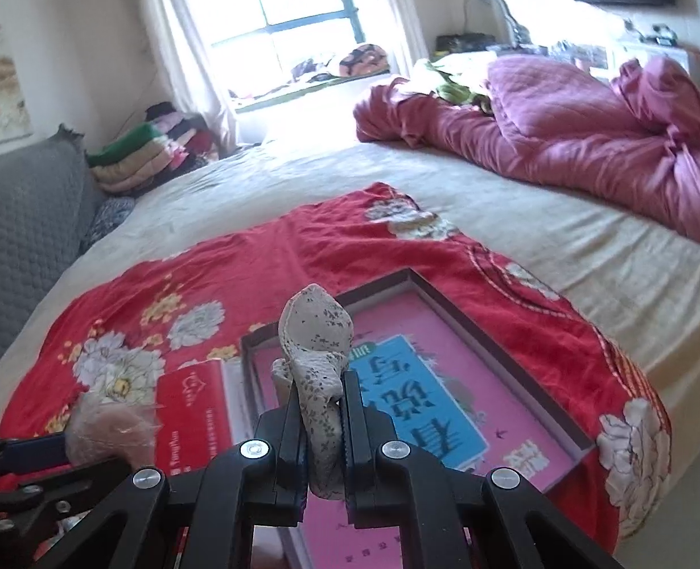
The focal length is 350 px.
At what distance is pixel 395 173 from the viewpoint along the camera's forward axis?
0.853m

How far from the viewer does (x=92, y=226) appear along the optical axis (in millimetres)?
1328

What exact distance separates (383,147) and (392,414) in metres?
0.970

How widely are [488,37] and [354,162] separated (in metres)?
2.837

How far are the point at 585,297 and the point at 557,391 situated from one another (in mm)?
149

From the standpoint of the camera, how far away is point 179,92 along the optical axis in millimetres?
2197

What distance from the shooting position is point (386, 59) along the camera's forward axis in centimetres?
272.4

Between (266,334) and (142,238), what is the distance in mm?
835

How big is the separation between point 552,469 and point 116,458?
0.287 metres

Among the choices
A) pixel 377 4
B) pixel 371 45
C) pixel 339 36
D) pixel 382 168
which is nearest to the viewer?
pixel 382 168

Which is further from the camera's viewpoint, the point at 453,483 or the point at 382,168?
the point at 382,168

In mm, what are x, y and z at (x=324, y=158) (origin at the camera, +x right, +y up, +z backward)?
(-83, 430, -1146)

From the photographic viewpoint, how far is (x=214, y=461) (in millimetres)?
73

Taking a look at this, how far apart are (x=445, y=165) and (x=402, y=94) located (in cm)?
34.9

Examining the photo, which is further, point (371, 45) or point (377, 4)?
point (371, 45)

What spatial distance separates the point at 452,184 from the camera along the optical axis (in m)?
0.722

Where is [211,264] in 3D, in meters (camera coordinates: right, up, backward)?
(-0.274, 0.040, -0.660)

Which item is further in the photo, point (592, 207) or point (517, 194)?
point (517, 194)

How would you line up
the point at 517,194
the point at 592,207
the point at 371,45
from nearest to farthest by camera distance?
the point at 592,207
the point at 517,194
the point at 371,45

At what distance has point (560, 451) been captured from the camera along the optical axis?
8.82 inches

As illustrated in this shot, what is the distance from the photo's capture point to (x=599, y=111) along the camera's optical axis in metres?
0.574

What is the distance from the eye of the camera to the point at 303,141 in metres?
1.536

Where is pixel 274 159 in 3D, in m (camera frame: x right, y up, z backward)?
(-0.304, 0.514, -1.358)
